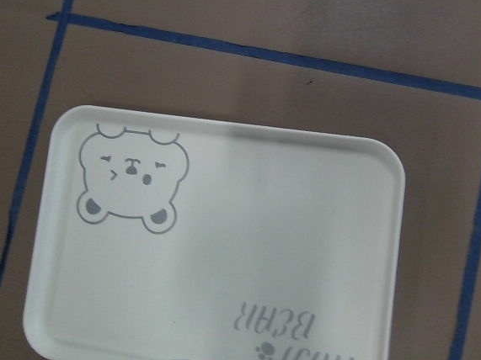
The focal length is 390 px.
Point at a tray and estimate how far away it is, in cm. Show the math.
Position in the image: (197, 239)
Edge pixels: (37, 229), (395, 265)
Size in the image = √((395 - 37)² + (265 - 229)²) = 360 px
Actual size ≈ 31.1 cm
Distance from the camera = focal length · actual size / size in the image = 390 · 31.1 / 360 = 33.7 cm
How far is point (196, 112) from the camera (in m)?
0.35
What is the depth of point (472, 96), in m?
0.33
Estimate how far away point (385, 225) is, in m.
0.32
